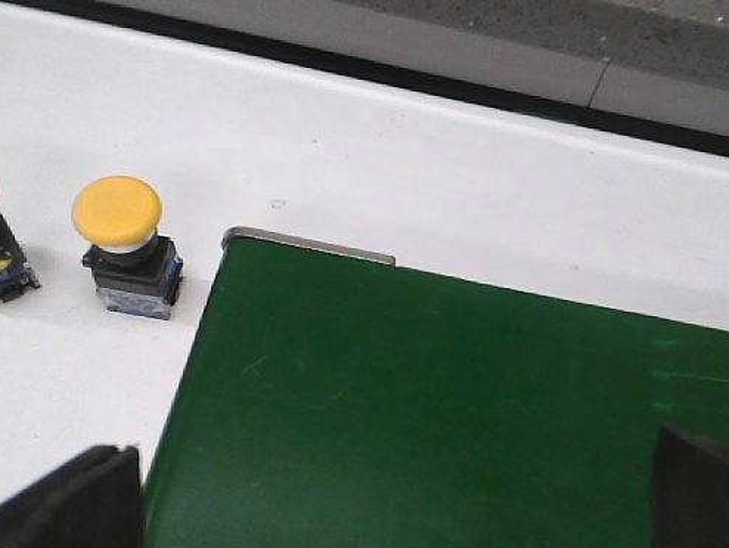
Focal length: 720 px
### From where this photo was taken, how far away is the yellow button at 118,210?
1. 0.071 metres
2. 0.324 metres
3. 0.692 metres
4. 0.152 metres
2

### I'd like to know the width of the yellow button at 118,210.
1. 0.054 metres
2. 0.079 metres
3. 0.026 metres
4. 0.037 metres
4

